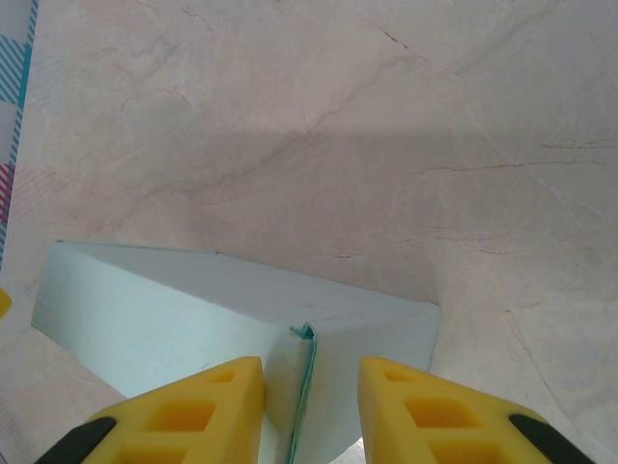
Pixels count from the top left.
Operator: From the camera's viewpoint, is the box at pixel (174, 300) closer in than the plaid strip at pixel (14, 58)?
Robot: Yep
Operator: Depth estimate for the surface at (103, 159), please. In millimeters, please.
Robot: 358 millimeters
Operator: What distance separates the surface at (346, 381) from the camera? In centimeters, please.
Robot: 10.4 centimeters
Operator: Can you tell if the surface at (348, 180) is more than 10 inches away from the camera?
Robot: Nope
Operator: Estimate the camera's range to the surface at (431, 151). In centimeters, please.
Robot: 17.7 centimeters
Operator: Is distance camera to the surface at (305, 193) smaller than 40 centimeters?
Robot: Yep
